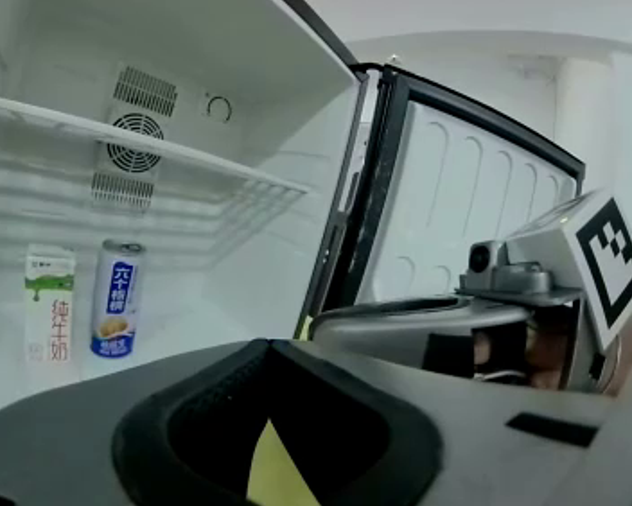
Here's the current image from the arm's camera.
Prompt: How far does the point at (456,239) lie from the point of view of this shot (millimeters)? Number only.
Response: 366

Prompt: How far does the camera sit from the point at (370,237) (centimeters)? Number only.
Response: 33.4

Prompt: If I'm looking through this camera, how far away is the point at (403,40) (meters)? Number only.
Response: 1.390

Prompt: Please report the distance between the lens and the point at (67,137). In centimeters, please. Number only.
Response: 21.8

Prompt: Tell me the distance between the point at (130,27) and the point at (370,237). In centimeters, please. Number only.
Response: 39.8

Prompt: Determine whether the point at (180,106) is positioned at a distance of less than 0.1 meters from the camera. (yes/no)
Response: no

